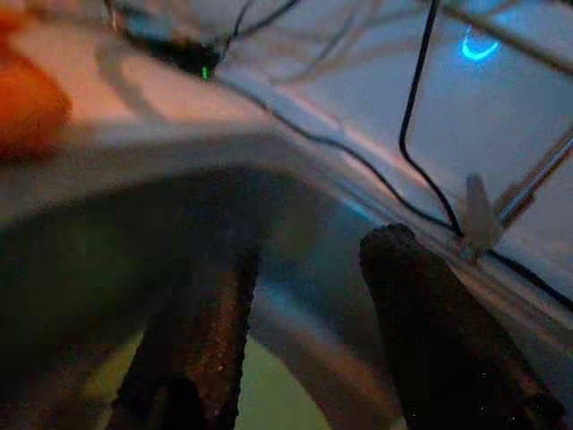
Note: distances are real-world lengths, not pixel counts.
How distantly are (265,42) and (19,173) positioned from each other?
0.366 meters

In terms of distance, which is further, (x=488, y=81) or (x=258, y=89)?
(x=258, y=89)

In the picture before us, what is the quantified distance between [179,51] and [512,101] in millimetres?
406

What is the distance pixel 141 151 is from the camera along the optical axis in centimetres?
26.3

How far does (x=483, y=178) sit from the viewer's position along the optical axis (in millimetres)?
397

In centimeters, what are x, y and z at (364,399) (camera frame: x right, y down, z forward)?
(8.1, 19.7, 37.4)

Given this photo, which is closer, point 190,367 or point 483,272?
point 190,367

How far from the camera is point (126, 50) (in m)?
0.437

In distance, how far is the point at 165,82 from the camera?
1.349ft

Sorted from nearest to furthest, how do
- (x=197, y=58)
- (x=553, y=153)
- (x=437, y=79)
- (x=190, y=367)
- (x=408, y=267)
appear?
(x=190, y=367)
(x=408, y=267)
(x=553, y=153)
(x=437, y=79)
(x=197, y=58)

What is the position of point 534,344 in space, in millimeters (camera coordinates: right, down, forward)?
(231, 125, 334)

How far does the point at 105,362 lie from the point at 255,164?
0.213 meters

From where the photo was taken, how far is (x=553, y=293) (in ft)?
1.297

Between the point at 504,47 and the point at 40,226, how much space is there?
1.370ft

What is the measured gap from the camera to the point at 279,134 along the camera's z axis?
43.4 cm

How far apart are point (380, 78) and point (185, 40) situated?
0.878ft

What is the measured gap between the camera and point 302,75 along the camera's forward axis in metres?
0.471

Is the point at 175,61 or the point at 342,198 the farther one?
the point at 175,61

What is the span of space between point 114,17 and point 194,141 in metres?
0.326

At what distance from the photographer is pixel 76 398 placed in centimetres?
25.6

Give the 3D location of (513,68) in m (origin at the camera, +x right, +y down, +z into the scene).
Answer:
(0.225, -0.141, 0.356)

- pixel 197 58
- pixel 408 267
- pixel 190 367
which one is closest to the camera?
pixel 190 367

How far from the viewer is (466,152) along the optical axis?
39.9cm
